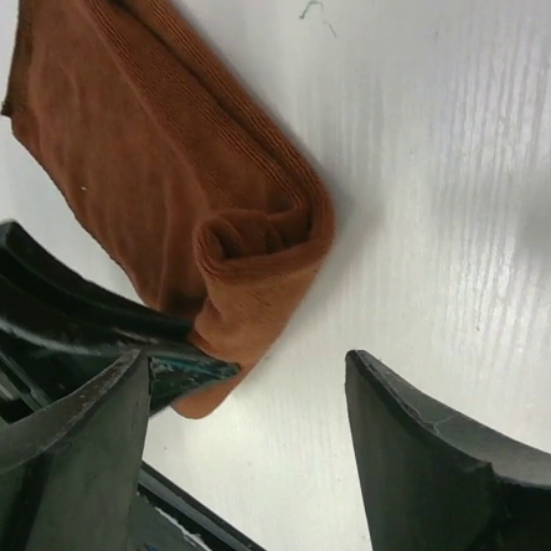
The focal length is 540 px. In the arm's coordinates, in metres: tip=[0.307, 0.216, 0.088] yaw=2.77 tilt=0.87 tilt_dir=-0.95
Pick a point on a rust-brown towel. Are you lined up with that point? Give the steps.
Rust-brown towel: at (194, 191)
Spot straight below the gripper: (400, 276)
Offset right in the picture ~ -0.103 m
Offset up in the picture ~ 0.016 m
Picture right, in the arm's axes = (cos(yaw), sin(yaw)) = (cos(2.77), sin(2.77)) = (-0.932, 0.363)
Picture up, in the arm's axes = (-sin(yaw), cos(yaw)) = (-0.363, -0.932)
Move = offset right * picture right + offset up * picture up = -0.103 * (-0.932, 0.363) + 0.016 * (-0.363, -0.932) = (0.090, -0.052) m
Goal = tip + move = (0.307, 0.216) + (0.090, -0.052) = (0.397, 0.164) m
Distance to move = sqrt(0.090**2 + (-0.052)**2) = 0.104 m
Lined up (within 0.02 m)? 0.104 >= 0.02, so no
